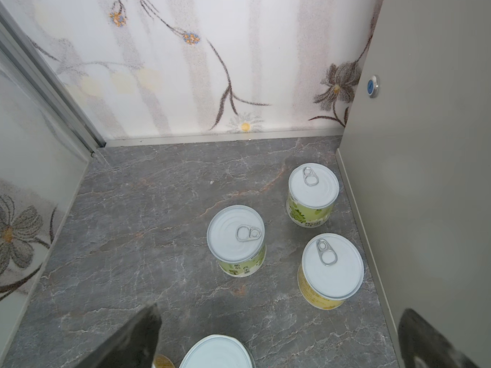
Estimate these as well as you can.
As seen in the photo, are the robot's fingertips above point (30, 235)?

no

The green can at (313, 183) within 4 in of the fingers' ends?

no

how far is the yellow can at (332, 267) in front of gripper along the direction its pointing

about 6.1 in

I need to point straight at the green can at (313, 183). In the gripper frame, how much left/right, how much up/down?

2.3 in right, 3.1 in down

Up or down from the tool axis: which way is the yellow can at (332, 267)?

down

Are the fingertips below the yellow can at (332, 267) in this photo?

yes

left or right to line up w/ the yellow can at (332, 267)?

right

